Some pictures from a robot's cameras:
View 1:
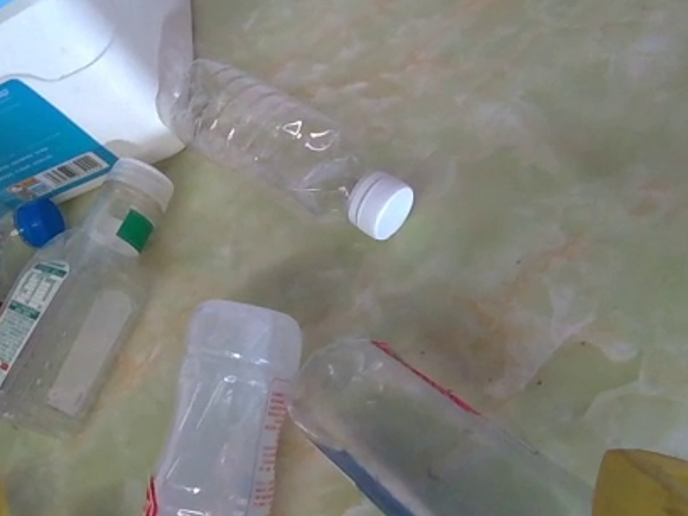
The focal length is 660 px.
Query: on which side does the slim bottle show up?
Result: Left.
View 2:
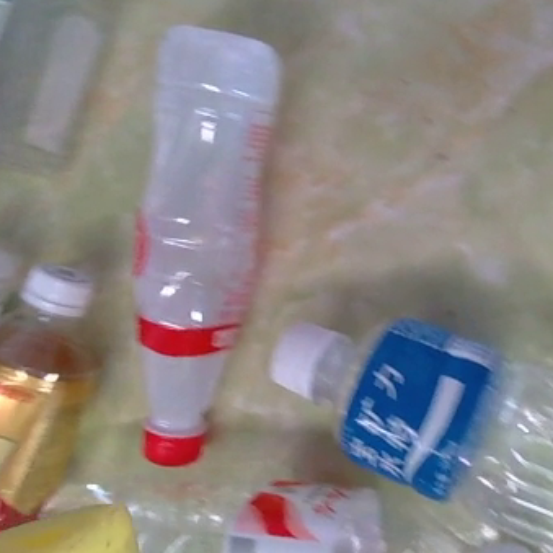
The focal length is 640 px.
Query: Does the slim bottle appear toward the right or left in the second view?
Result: Right.
